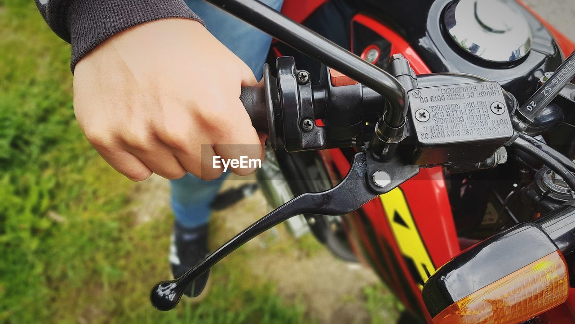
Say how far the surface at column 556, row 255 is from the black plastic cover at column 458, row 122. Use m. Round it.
0.11 m
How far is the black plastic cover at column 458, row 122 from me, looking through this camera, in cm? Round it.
34 cm
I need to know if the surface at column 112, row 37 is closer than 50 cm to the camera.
yes
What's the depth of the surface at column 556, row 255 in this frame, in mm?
351 mm
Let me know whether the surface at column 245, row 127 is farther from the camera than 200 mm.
yes
